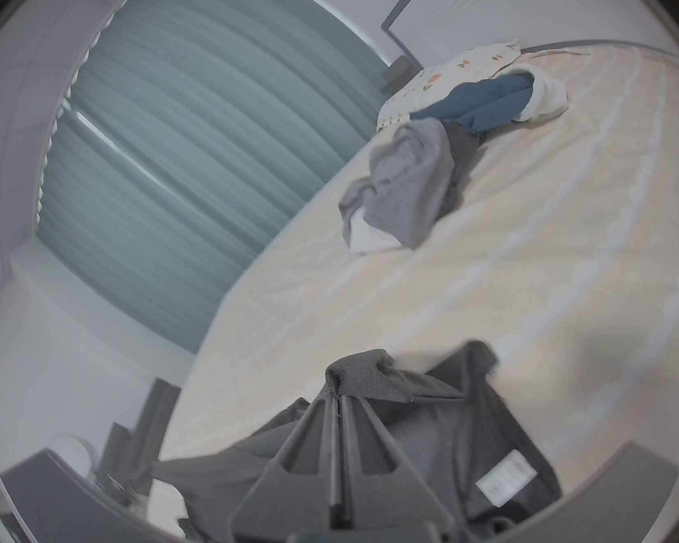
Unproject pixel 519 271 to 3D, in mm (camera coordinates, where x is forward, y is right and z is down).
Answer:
(151, 157, -2)

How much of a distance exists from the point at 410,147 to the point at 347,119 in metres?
1.311

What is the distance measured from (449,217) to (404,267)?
89 mm

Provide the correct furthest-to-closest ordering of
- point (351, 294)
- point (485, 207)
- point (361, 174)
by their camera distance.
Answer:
1. point (361, 174)
2. point (351, 294)
3. point (485, 207)

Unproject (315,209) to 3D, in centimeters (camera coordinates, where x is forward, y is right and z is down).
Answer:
(91.7, -10.6, -27.6)

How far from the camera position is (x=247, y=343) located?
0.506 meters

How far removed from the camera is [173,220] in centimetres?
138.0

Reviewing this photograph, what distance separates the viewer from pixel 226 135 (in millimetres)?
1180

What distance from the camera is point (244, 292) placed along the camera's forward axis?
3.079ft

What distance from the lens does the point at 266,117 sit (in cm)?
117.6

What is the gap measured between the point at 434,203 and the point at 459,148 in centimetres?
11.5

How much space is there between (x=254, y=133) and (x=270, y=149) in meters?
0.159

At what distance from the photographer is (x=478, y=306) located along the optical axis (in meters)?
0.164

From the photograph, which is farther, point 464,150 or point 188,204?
point 188,204

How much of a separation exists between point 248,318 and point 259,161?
45.97 inches

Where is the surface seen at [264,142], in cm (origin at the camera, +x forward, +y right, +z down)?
(125.8, -49.9, -87.6)

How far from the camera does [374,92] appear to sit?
1190mm

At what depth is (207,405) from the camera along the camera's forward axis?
1.491 ft

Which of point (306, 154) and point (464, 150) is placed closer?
point (464, 150)

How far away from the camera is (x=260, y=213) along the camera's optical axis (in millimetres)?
1495

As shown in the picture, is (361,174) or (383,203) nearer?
(383,203)

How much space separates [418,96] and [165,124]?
1.612 m

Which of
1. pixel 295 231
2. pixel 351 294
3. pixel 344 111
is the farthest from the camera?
pixel 344 111
